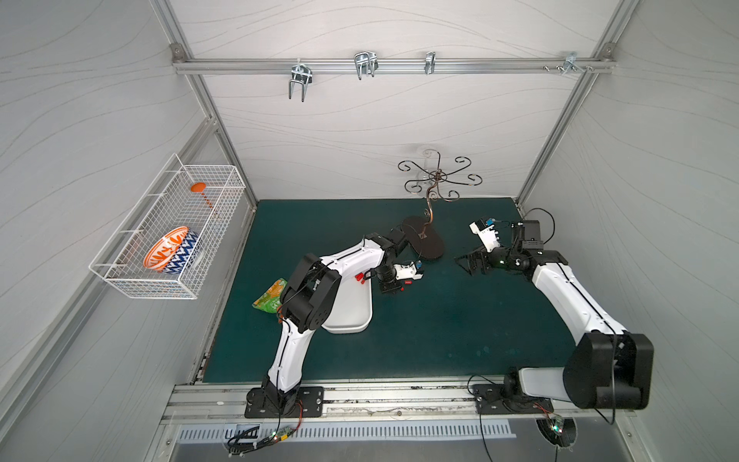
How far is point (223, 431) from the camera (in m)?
0.714
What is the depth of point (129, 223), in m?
0.634
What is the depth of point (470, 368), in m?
0.810
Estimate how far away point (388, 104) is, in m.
0.930
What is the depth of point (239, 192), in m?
0.804
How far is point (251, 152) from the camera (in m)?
1.072
